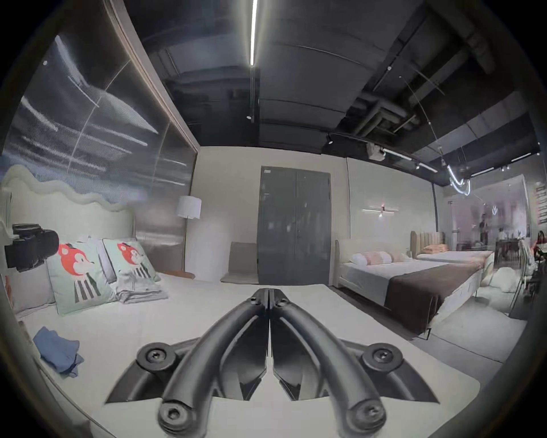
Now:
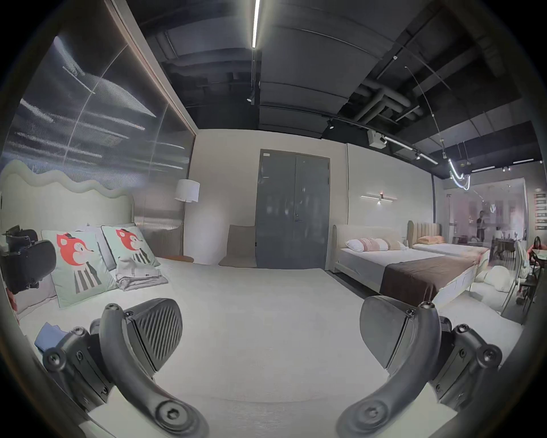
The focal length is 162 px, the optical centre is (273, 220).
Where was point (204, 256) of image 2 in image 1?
[206, 273]
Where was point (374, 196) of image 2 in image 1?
[376, 209]
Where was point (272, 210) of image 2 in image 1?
[274, 227]
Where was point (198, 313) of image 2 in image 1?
[197, 329]
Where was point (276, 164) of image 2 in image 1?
[277, 180]
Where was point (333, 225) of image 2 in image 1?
[335, 240]
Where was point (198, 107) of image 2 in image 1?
[200, 124]
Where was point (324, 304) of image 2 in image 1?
[326, 320]
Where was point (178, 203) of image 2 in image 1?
[180, 219]
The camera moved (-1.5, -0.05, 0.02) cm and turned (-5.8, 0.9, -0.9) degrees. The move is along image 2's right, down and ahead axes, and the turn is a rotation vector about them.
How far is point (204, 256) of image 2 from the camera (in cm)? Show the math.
Same point in image 1: (206, 273)
Lens distortion: too large to triangulate
Estimated depth: about 280.4 cm
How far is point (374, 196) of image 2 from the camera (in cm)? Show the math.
Same point in image 1: (376, 209)
Lens distortion: too large to triangulate
Estimated depth: about 320.4 cm
